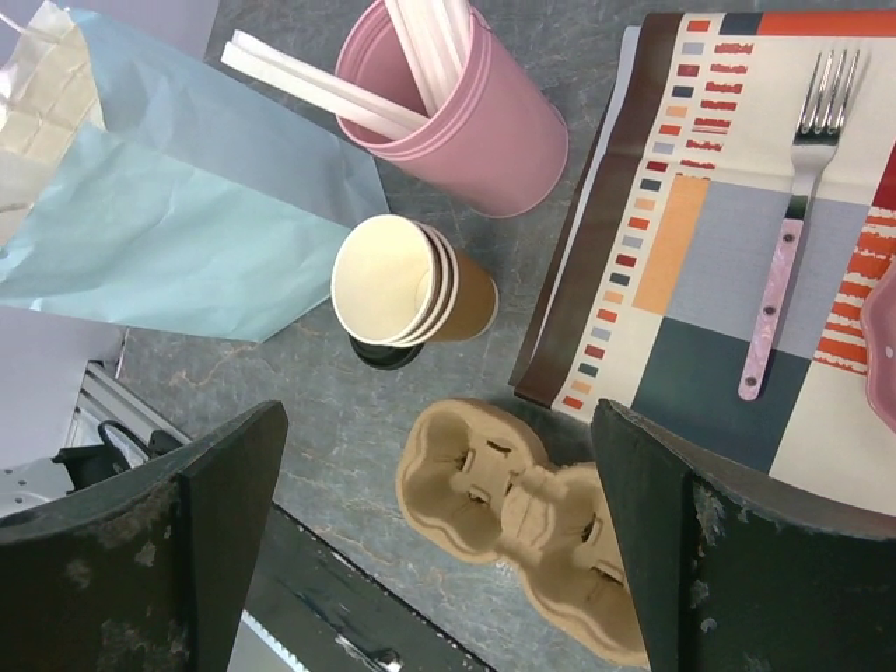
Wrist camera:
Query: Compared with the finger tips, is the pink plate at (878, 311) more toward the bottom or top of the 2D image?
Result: top
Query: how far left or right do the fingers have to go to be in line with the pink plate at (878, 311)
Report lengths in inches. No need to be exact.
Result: 10 in to the right
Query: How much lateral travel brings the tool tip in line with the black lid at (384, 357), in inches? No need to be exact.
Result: 2 in to the left
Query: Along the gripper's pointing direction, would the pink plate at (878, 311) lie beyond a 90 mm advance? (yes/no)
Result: yes
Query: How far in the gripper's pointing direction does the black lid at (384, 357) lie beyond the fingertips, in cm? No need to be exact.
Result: 23 cm
